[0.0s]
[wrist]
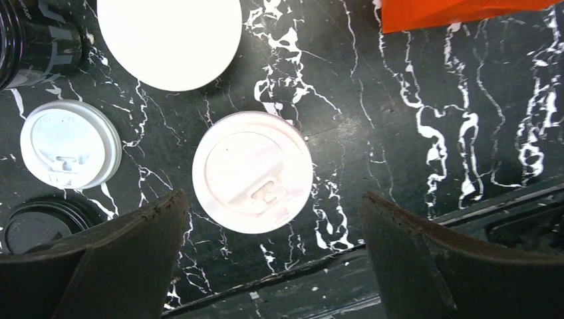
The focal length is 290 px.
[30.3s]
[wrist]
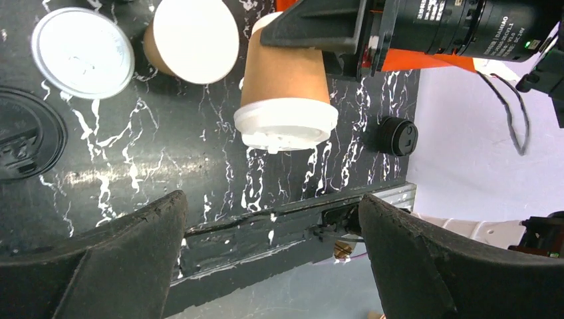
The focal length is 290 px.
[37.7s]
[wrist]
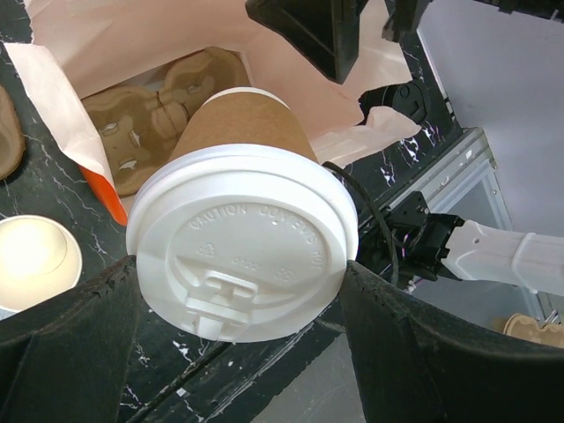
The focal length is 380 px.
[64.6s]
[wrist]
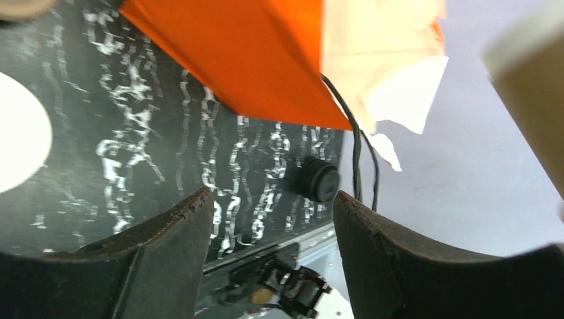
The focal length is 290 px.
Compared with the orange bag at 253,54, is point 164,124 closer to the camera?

No

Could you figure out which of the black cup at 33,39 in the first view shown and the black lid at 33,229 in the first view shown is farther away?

The black lid

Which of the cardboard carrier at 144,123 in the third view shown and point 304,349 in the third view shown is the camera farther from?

Point 304,349 in the third view shown

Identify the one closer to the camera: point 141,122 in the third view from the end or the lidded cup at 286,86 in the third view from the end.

The lidded cup at 286,86 in the third view from the end

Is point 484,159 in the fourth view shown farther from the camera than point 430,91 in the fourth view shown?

Yes

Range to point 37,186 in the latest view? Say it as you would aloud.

Twenty-nine centimetres

